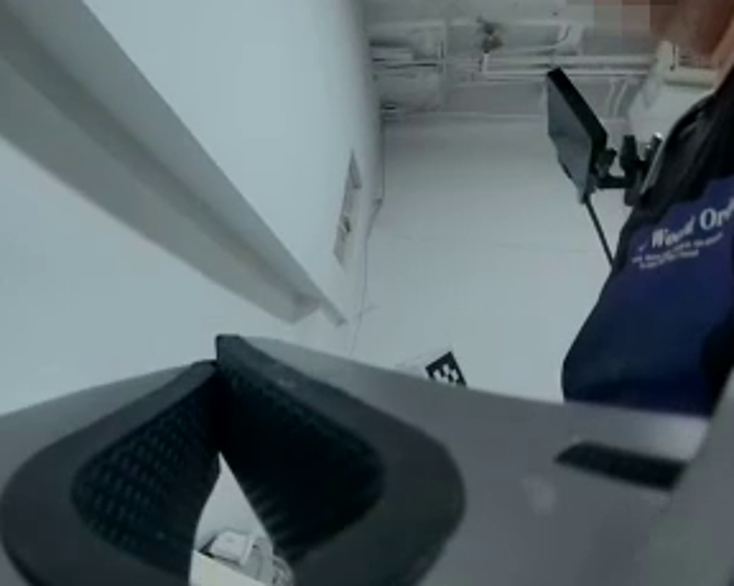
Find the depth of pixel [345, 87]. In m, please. That's 1.570 metres.
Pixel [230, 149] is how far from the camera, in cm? About 66.6 centimetres.
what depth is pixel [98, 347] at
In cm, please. The camera is 63.3 centimetres from pixel [98, 347].
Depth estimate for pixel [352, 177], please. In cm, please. Maybe 197.9 centimetres.
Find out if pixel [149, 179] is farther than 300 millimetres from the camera yes
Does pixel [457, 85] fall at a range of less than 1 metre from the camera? no
